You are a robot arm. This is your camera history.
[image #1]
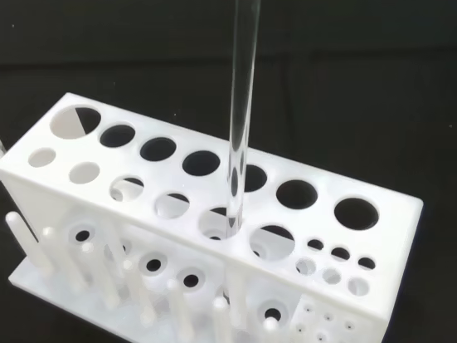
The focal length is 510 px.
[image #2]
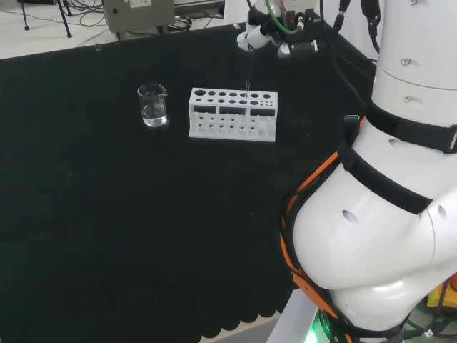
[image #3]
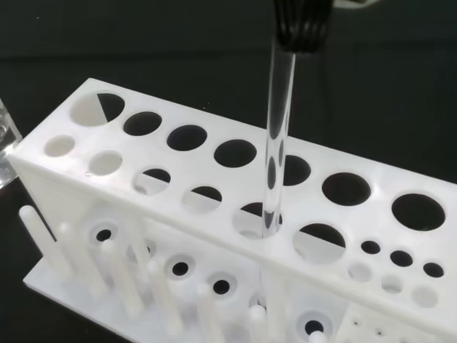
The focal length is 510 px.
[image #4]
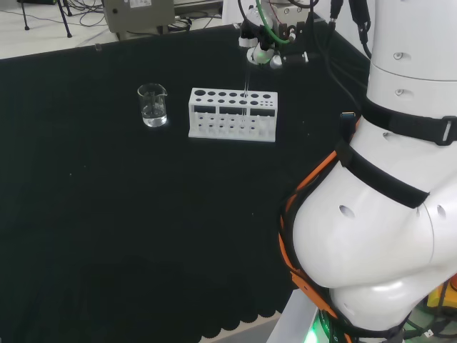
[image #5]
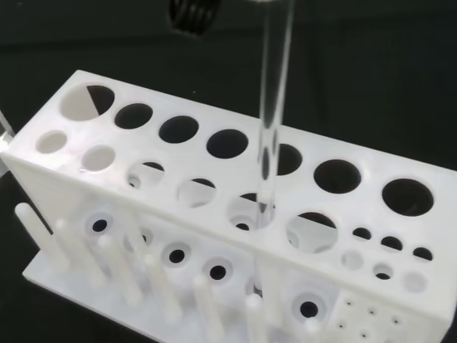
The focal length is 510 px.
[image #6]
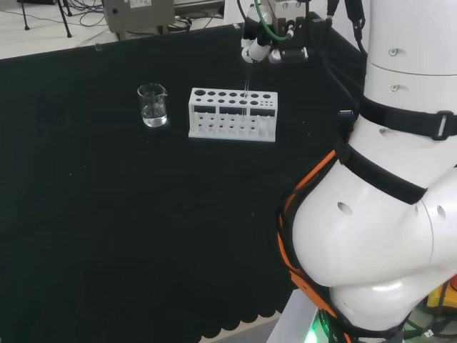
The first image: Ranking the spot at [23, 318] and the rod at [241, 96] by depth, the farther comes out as the spot at [23, 318].
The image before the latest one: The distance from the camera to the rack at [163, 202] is 234 mm.
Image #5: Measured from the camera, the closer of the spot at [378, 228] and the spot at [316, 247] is the spot at [378, 228].
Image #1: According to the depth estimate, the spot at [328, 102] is 438 mm from the camera.
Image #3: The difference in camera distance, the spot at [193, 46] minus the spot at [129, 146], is 206 mm.
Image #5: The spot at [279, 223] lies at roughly 221 mm from the camera.
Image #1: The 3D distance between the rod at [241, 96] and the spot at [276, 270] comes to 88 mm.
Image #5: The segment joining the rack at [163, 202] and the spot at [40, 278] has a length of 126 mm.
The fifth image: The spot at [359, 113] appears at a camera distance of 376 mm.
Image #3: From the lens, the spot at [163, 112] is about 277 mm away.
